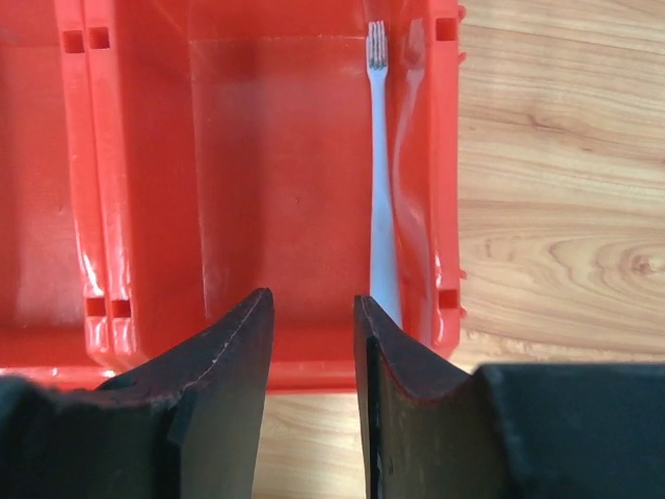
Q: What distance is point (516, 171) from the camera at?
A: approx. 0.225 m
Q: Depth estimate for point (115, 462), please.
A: approx. 0.049 m
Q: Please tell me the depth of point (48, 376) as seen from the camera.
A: approx. 0.191 m
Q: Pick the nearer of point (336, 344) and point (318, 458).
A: point (336, 344)
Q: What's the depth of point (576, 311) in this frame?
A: approx. 0.234 m
